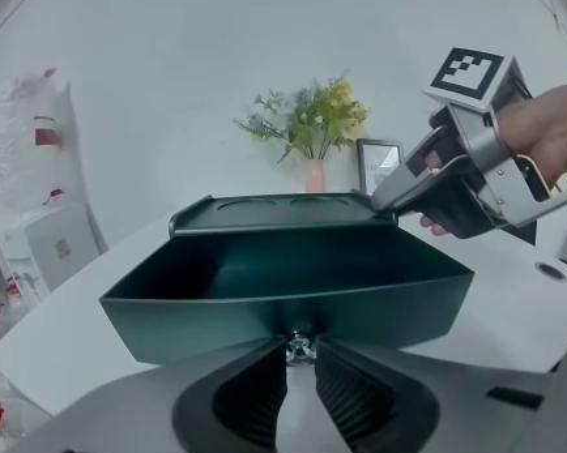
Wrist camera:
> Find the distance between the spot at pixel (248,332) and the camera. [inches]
4.3
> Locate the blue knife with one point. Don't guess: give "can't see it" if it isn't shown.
can't see it
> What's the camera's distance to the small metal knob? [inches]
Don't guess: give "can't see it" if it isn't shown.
4.0
